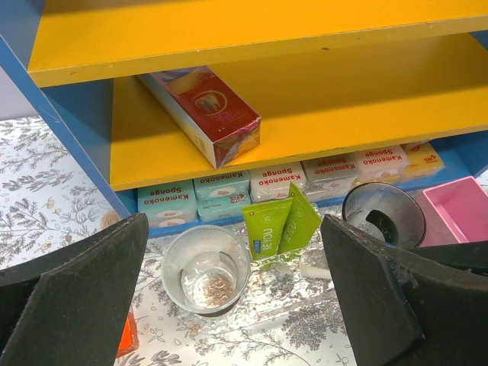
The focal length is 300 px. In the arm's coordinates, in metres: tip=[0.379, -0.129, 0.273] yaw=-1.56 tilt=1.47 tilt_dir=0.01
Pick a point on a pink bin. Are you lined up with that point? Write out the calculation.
Pink bin: at (454, 206)
Where the gripper would land if lowered vertically: (234, 296)
Error right in the picture: about 0.301 m
Error up in the picture: about 0.137 m
Picture right, in the arm's axes = (cos(yaw), sin(yaw)) = (cos(-1.56), sin(-1.56)) = (0.011, -1.000)
Picture up, in the arm's axes = (-sin(yaw), cos(yaw)) = (1.000, 0.011)
Move = error right * picture right + error up * picture up = 0.301 * (0.011, -1.000) + 0.137 * (1.000, 0.011) = (0.140, -0.299) m
Target = tip + move = (0.379, -0.129) + (0.140, -0.299) = (0.519, -0.428) m
Length of the move = sqrt(0.140^2 + (-0.299)^2) = 0.330 m
Lined up (within 0.02 m)? 0.330 >= 0.02, so no
